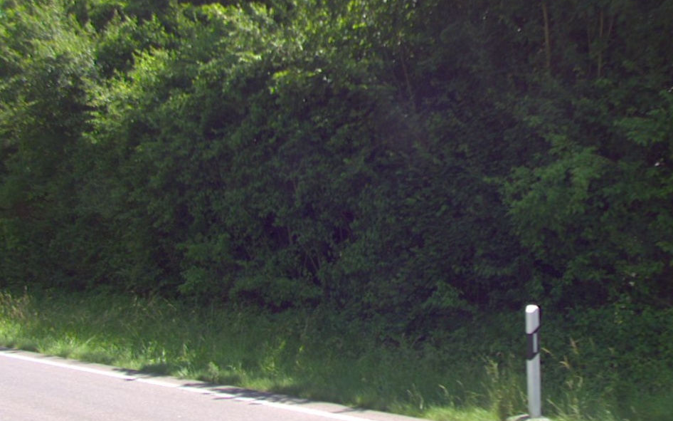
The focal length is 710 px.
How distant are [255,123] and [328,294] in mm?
3744

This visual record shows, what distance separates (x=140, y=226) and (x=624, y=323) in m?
12.6

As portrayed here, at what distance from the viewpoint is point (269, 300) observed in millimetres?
15337

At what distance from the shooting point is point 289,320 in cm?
1429

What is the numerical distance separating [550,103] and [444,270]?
350 cm

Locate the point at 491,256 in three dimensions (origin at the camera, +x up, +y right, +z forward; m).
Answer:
(-0.73, 2.58, 11.71)

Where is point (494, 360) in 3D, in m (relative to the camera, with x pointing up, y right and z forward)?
(-2.14, 2.31, 10.24)

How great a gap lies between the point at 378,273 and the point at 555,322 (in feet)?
12.0

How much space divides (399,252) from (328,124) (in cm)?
269

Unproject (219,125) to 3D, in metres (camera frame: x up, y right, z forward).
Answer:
(1.93, -2.74, 16.86)

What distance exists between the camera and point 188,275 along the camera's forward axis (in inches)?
709

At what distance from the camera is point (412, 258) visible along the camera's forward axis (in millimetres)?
12826

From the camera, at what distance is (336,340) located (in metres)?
11.9

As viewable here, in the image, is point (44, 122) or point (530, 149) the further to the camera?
point (44, 122)

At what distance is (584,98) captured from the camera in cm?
1066

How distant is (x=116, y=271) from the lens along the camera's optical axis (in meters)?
19.8

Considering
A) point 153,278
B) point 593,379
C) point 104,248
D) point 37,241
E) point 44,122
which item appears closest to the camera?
point 593,379

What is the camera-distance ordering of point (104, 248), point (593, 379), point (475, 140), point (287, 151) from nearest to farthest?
point (593, 379) → point (475, 140) → point (287, 151) → point (104, 248)

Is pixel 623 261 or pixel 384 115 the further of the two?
pixel 384 115

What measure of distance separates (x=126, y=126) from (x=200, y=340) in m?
7.83

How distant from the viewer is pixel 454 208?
1200 cm

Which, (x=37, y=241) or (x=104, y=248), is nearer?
(x=104, y=248)

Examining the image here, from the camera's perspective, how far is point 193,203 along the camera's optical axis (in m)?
17.2
